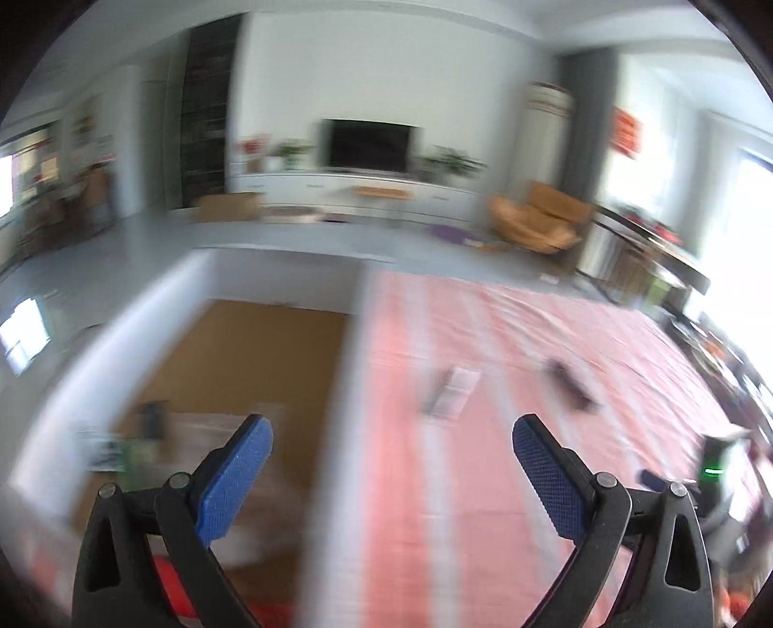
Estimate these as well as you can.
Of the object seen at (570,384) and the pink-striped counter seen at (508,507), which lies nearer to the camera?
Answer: the pink-striped counter
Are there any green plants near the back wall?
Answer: Yes, there are green plants on the white cabinet.
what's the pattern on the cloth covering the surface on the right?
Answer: pink and white stripes
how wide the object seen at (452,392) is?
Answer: roughly 3.7cm
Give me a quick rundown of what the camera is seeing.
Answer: It's a bright, blurry wide-angle view of a living room, with a TV on a white cabinet against the far wall and a tan chair to its right. In the foreground, an open box with a brown bottom sits beside a surface covered in striped cloth with two small objects on it. Two gripper fingers with blue pads stick up from the bottom edge.
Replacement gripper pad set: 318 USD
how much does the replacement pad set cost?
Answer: The replacement gripper pad set costs 318 USD.
